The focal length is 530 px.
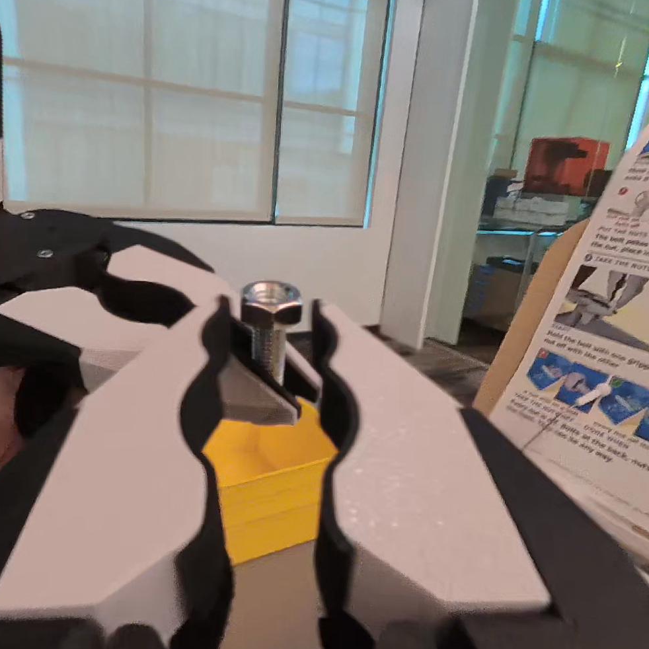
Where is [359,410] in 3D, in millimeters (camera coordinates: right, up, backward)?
(6, -16, -94)

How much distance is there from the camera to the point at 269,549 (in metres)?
0.503

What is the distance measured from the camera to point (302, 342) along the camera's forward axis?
2.088 m

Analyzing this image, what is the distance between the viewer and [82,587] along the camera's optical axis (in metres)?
0.062

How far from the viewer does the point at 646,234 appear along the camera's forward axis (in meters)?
0.444

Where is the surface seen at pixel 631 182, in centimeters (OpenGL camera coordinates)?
(24.8, 11.4, -46.8)

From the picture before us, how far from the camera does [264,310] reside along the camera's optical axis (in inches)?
5.56

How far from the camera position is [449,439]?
0.291ft

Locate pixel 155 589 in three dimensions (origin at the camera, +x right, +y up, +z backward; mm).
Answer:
(-22, -34, -64)

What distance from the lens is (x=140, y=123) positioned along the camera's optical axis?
2752mm

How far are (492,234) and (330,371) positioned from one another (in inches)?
164.57

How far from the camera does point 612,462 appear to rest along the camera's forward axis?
409mm

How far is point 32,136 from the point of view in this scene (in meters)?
2.480
